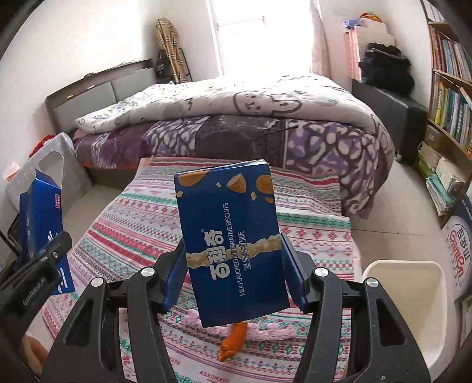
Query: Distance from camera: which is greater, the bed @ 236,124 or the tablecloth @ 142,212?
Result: Looks like the bed.
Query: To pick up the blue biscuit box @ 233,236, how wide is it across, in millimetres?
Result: 54 millimetres
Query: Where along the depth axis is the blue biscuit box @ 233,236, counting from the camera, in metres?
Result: 0.096 metres, roughly.
